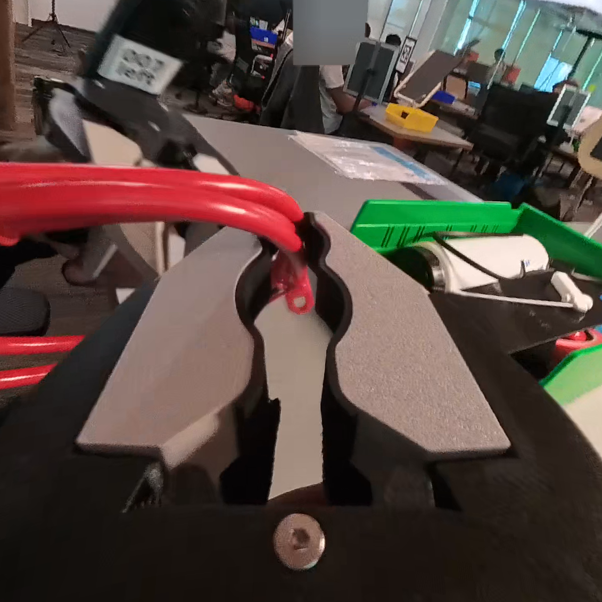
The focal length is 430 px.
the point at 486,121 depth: 389cm.
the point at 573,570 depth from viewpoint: 6cm.
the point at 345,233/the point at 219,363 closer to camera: The point at 219,363.
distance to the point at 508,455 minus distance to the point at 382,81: -217cm.
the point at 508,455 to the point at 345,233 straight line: 7cm.
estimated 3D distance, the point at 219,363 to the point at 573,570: 6cm.
